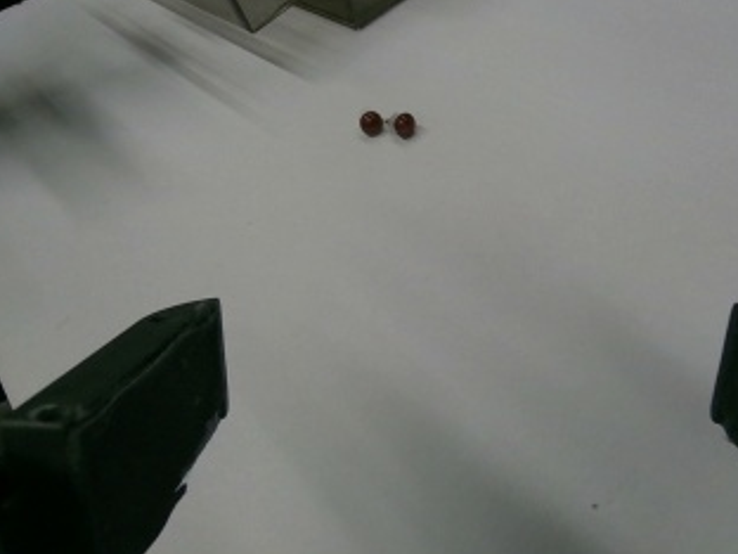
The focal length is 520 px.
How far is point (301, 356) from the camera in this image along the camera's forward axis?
0.647ft

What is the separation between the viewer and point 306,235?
0.762 feet

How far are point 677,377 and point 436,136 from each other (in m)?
0.15

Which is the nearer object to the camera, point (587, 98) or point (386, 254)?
point (386, 254)

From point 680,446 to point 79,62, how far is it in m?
0.44

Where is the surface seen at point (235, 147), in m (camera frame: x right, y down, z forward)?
(-0.071, -0.069, 0.284)

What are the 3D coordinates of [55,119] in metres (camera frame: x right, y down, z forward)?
(-0.202, -0.102, 0.351)

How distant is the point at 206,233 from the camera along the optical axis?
25.1cm

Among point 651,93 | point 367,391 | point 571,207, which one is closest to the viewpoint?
point 367,391

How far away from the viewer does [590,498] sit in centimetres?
14.2

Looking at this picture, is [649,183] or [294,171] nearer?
[649,183]

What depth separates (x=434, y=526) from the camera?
0.494ft

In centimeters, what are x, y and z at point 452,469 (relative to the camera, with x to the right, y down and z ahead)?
(2.6, 6.0, 15.8)

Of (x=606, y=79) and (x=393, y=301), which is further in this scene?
(x=606, y=79)

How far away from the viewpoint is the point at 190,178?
0.913ft

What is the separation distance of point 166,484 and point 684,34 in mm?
292

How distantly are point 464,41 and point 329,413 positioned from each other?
0.22m

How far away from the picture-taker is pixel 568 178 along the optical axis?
0.21 meters

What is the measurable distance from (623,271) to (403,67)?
17.4 centimetres

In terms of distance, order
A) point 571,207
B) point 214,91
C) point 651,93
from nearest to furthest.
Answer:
point 571,207 < point 651,93 < point 214,91

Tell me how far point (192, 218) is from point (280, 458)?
0.13 m

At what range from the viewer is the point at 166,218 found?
265mm

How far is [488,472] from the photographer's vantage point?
0.15 m
